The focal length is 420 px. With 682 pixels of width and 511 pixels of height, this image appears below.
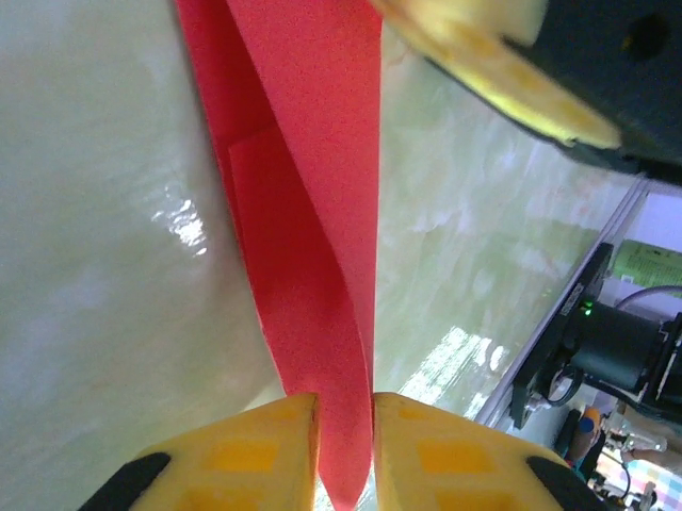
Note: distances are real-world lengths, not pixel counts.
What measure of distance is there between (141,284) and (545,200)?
0.210 metres

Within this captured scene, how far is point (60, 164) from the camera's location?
0.179ft

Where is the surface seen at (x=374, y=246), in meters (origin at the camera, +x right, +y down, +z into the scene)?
(0.008, -0.002, 0.101)

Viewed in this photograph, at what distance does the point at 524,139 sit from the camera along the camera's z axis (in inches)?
6.79

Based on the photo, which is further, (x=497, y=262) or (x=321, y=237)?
(x=497, y=262)

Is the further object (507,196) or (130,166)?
(507,196)

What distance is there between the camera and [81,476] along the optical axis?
0.233 feet

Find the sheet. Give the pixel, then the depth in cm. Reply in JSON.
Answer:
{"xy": [320, 160], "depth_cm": 8.2}

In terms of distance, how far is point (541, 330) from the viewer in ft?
1.073

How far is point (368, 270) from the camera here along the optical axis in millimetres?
100

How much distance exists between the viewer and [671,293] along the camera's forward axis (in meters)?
0.413

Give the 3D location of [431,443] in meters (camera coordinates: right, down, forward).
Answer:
(0.015, 0.032, 0.070)

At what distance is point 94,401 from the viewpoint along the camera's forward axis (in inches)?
2.70

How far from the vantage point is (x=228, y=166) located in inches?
2.82

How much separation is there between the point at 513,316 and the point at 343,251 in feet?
0.624

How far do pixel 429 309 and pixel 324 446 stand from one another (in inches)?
2.68

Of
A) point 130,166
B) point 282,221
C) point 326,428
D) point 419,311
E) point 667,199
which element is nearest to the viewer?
point 130,166

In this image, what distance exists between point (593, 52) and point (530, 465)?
2.32 inches
